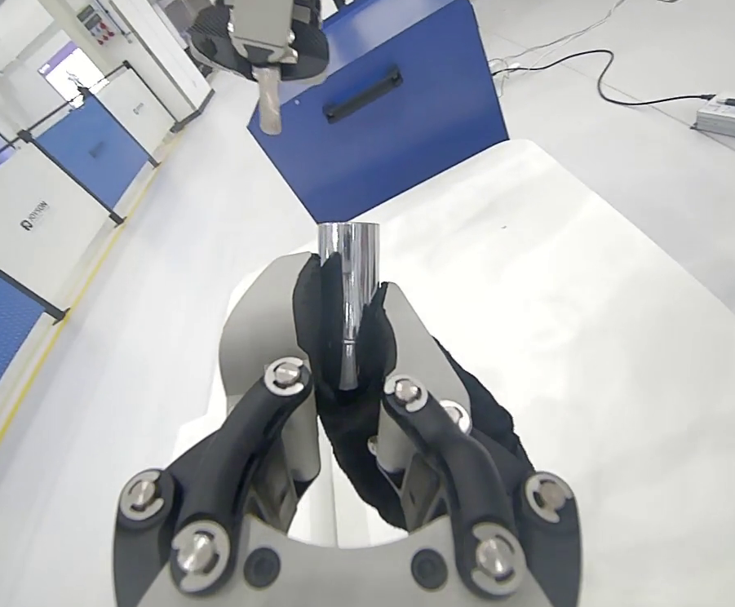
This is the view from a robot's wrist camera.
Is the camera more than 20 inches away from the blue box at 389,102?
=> Yes
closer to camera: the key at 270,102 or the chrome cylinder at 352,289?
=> The chrome cylinder
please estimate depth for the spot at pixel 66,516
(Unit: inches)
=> 58.8 inches
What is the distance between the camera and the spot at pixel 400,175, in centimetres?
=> 73.1 centimetres
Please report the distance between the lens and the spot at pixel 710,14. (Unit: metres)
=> 1.654 metres
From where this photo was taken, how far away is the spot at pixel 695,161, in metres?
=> 1.215 metres
